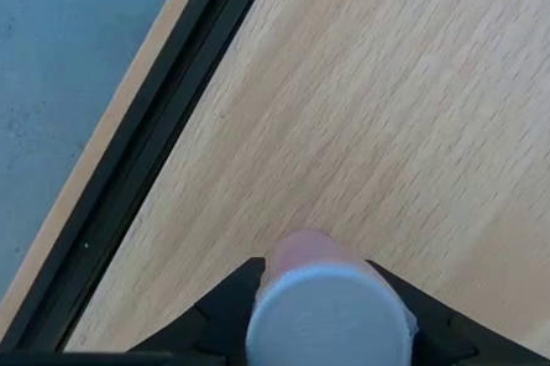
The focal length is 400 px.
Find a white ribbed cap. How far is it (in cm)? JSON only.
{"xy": [330, 330], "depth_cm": 6.3}
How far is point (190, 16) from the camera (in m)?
0.138
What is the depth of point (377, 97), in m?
0.117
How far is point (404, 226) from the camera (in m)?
0.122
